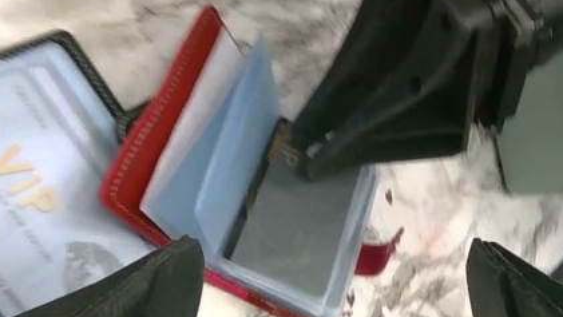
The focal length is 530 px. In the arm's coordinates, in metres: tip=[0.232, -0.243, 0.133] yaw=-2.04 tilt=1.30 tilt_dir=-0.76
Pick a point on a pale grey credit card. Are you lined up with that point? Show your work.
Pale grey credit card: at (15, 214)
Where the gripper would land, going straight down: (144, 287)
Gap right in the image ~ -0.057 m
Gap up in the image ~ 0.020 m
Image right, in the arm's axes = (cos(yaw), sin(yaw)) = (cos(-2.04), sin(-2.04)) = (-0.452, -0.892)
Image up, in the arm's axes = (-sin(yaw), cos(yaw)) = (0.892, -0.452)
Move = gap right * image right + gap up * image up = -0.057 * (-0.452, -0.892) + 0.020 * (0.892, -0.452) = (0.044, 0.042) m
Target = tip + move = (0.232, -0.243) + (0.044, 0.042) = (0.276, -0.201) m
Length of the move = sqrt(0.044**2 + 0.042**2) = 0.061 m
Lined up (within 0.02 m)? 0.061 >= 0.02, so no
